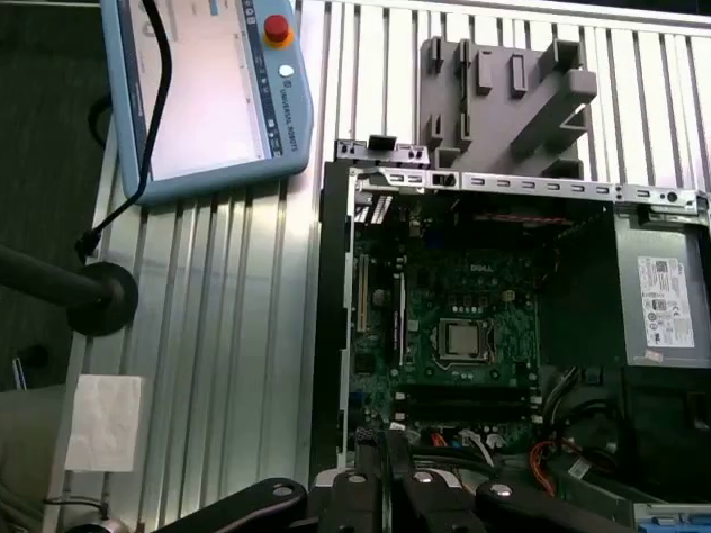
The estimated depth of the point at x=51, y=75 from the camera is 5ft.
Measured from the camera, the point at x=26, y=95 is 5ft away.
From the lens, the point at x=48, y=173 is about 5ft away.
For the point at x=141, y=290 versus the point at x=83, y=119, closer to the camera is the point at x=141, y=290.
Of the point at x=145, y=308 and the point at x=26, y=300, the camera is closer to the point at x=145, y=308.
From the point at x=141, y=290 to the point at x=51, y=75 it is 5ft.
